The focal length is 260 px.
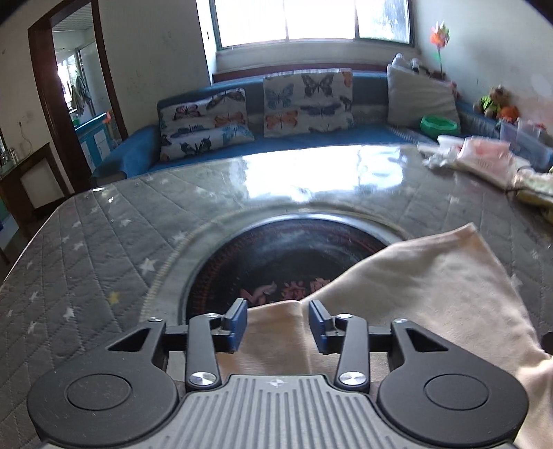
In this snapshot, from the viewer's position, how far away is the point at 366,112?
159.6 cm

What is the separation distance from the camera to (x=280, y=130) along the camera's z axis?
1.541 m

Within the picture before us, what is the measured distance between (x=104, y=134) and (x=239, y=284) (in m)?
3.635

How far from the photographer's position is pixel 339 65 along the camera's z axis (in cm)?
173.7

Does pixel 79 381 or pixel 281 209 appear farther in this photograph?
pixel 281 209

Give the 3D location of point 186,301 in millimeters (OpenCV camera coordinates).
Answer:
(-93, 60, 245)

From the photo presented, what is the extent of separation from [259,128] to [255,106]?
16.1 cm

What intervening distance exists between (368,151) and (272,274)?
1.149 ft

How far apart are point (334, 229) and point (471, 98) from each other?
223.6 cm

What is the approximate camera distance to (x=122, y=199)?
436 millimetres

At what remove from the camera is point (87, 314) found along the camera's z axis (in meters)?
0.233

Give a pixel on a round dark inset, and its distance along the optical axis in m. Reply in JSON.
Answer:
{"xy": [287, 263], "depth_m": 0.273}

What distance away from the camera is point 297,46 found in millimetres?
1862

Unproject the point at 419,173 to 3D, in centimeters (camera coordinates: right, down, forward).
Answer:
(24.8, -12.2, 39.0)

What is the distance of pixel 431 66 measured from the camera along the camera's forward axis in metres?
1.720

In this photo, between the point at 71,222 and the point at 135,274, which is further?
the point at 71,222

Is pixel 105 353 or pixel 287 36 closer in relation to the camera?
pixel 105 353

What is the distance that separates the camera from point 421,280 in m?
0.223
